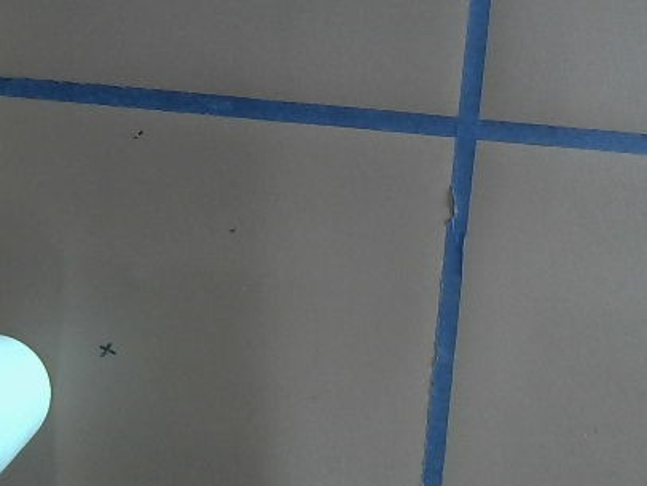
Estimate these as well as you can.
Straight-line distance, point <86, 453> to point <294, 8>?
1. 0.143 m
2. 0.239 m
2
Distance from point <118, 56> to point <383, 8>?
1. 0.572 m
2. 0.062 m
3. 0.130 m
4. 0.272 m
3
Can you tell how far point <142, 236> is from the camera?
1. 0.700 m
2. 0.362 m
2
how far away is point <86, 453> from the camera in this shot
1. 0.551 m
2. 0.365 m
2
quick q: point <383, 8> under 0.1 m from the cam?
1. Yes
2. No
2
